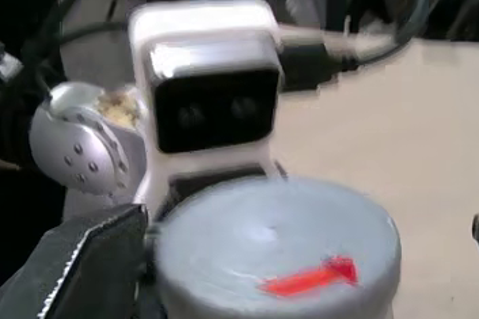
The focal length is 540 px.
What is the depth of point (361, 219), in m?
0.112
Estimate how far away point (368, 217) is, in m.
0.112
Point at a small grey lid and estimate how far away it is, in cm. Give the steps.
Location: (259, 255)
Endpoints: (156, 264), (399, 264)
Span in pixels = 399 - 156 = 243 px
Real span ≈ 4.7 cm
Distance from the camera = focal length * real span / span in pixels = 540 * 4.7 / 243 = 10.4 cm
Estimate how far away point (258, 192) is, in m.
0.122
